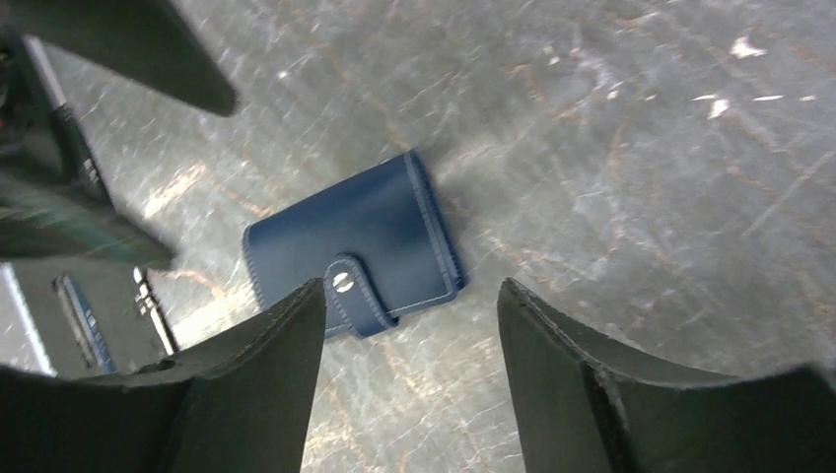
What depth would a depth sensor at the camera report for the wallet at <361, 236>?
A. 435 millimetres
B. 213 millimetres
B. 213 millimetres
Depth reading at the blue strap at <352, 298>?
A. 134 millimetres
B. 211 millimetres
B. 211 millimetres
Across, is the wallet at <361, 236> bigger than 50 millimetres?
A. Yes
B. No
A. Yes
